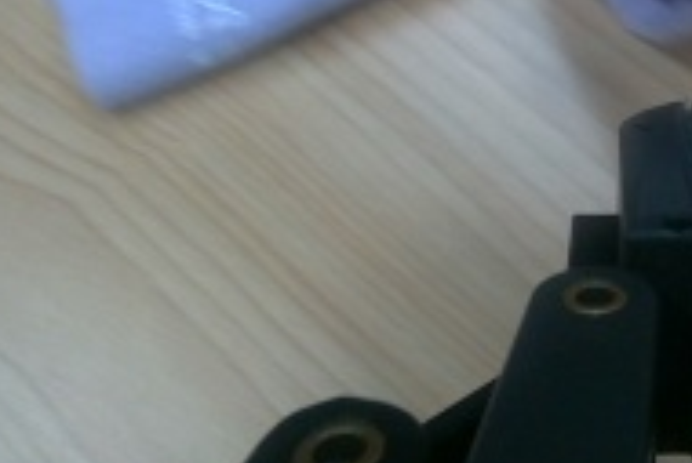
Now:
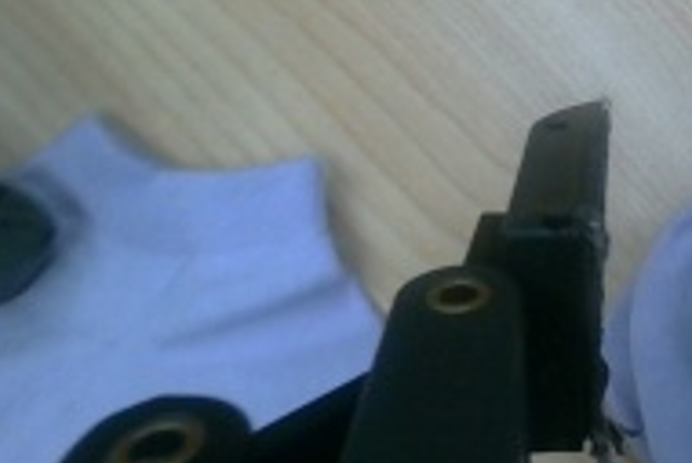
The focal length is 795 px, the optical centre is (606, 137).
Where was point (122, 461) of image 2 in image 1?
on the gripper
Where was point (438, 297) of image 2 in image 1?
on the gripper
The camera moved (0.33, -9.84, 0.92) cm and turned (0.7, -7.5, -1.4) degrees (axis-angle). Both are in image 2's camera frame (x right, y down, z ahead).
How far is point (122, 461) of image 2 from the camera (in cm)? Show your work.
Match in image 1: it moves with the camera, so can't triangulate
Estimated depth ≈ 5.8 cm
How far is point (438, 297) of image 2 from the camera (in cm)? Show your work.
Match in image 1: it moves with the camera, so can't triangulate
Estimated depth ≈ 7.4 cm
